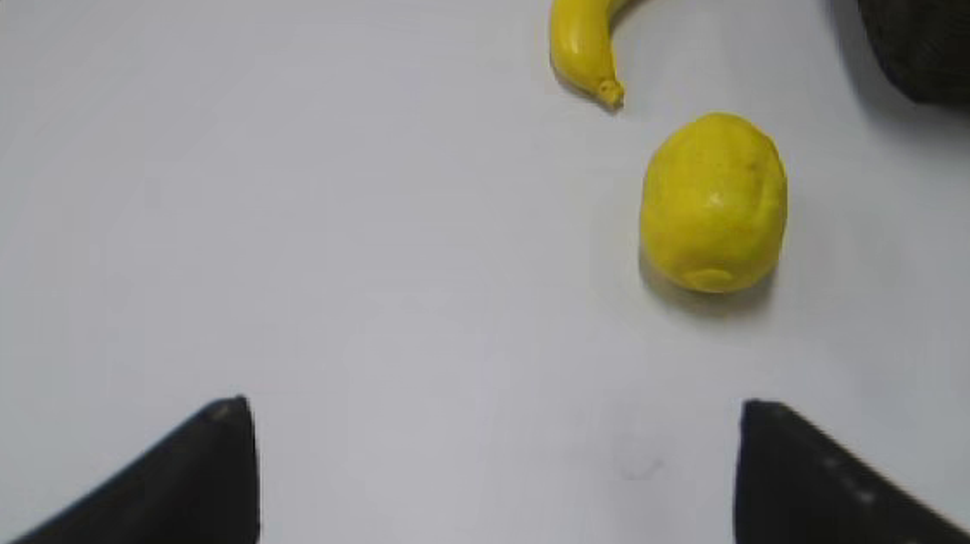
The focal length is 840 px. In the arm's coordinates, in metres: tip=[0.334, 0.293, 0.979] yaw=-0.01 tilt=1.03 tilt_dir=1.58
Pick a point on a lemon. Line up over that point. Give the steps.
Lemon: pixel (715, 204)
Where the gripper would land: below the picture
Offset right in the picture ≈ 0.089 m
Offset up in the picture ≈ 0.178 m
Picture right, in the arm's axes = (cos(yaw), sin(yaw)) = (cos(-0.01), sin(-0.01)) = (1.000, -0.010)
Picture up, in the arm's axes = (-sin(yaw), cos(yaw)) = (0.010, 1.000)
Move = offset right × picture right + offset up × picture up = 0.089 × (1.000, -0.010) + 0.178 × (0.010, 1.000) = (0.091, 0.177) m
Target = tip + move = (0.334, 0.293) + (0.091, 0.177) = (0.425, 0.470) m
Distance to move = √(0.091² + 0.177²) = 0.199 m
Already lined up (within 0.02 m)? 0.199 ≥ 0.02, so no
